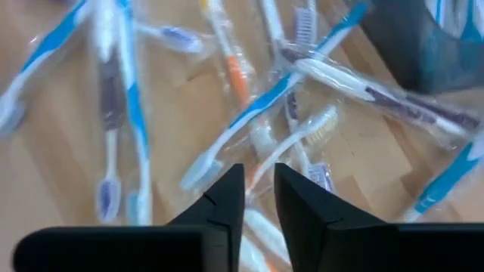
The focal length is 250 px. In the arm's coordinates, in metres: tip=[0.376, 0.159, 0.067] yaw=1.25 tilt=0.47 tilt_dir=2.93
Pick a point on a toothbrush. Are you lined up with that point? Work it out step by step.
Toothbrush: pixel (12, 106)
Where the gripper would land: (261, 169)
Gap right in the picture ≈ -0.181 m
Gap up in the picture ≈ 0.044 m
Picture right, in the arm's axes = (cos(yaw), sin(yaw)) = (cos(1.25), sin(1.25)) = (0.315, 0.949)
Picture up, in the arm's axes = (-sin(yaw), cos(yaw)) = (-0.949, 0.315)
Move = gap right × picture right + gap up × picture up = -0.181 × (0.315, 0.949) + 0.044 × (-0.949, 0.315) = (-0.099, -0.158) m
Goal = tip + move = (0.376, 0.159) + (-0.099, -0.158) = (0.277, 0.001) m
Distance to move = √((-0.099)² + (-0.158)²) = 0.186 m
Lined up (within 0.02 m)? 0.186 ≥ 0.02, so no
